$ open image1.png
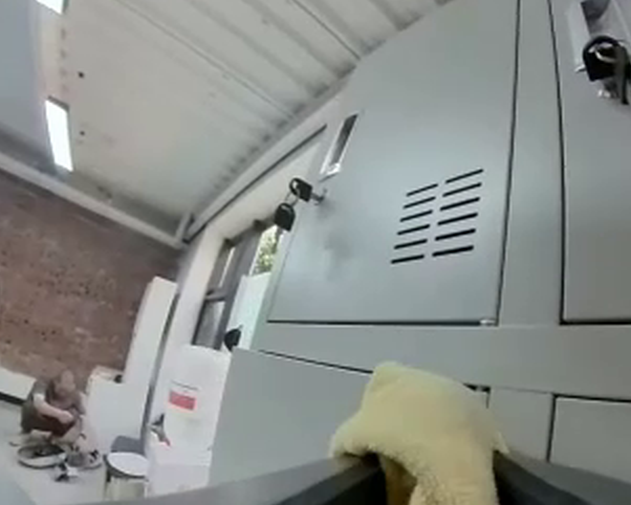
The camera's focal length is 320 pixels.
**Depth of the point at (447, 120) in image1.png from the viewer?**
~234mm

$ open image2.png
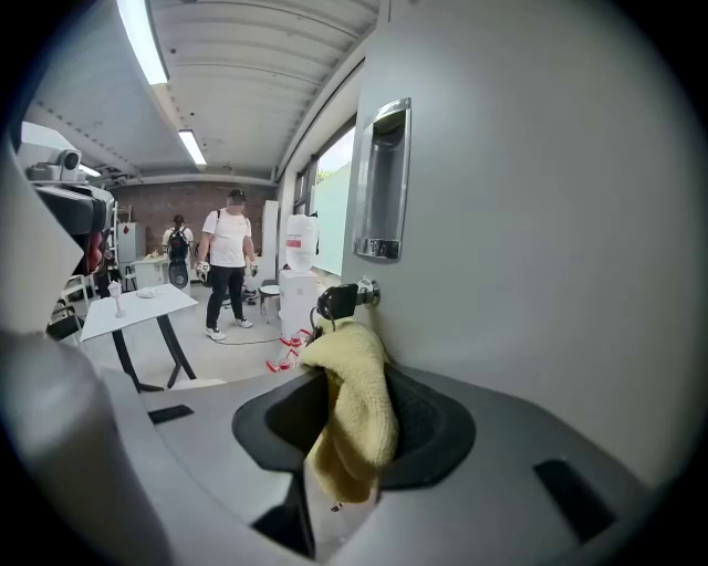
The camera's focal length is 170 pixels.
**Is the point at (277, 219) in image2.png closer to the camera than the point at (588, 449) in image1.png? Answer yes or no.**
no

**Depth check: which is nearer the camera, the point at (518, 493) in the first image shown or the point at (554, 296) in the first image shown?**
the point at (518, 493) in the first image shown

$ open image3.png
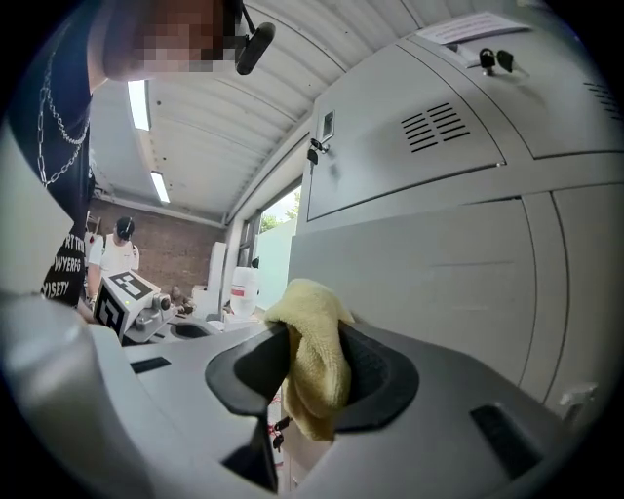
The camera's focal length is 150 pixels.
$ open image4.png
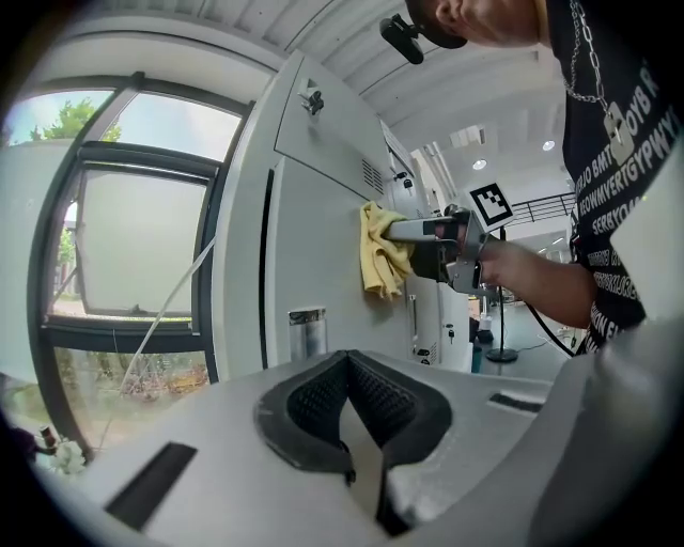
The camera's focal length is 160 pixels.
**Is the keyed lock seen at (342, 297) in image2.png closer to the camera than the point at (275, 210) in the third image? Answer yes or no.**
yes

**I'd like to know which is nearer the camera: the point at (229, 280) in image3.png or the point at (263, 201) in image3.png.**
the point at (263, 201) in image3.png

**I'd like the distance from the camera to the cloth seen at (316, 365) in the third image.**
~74mm

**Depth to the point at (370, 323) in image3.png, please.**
~124mm

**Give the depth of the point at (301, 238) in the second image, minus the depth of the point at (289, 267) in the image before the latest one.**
1108mm

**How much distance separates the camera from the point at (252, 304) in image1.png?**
~2823mm

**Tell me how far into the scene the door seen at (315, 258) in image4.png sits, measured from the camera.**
~163mm

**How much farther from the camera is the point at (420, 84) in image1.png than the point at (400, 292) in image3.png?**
188mm

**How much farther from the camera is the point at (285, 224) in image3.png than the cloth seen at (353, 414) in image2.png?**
2005mm

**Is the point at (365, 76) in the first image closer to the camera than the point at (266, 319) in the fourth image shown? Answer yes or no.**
no

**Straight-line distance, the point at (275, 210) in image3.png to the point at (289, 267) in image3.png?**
~2493mm

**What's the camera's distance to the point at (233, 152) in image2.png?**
~2422mm

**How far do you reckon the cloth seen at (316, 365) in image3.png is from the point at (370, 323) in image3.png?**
~72mm

